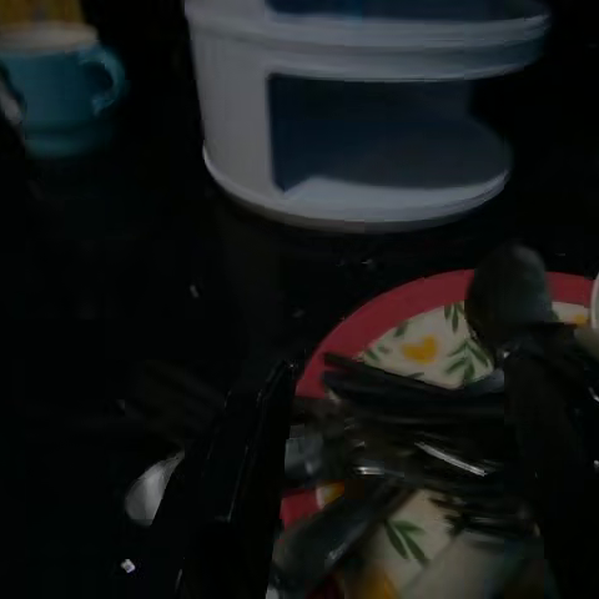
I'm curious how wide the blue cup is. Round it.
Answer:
0.09 m
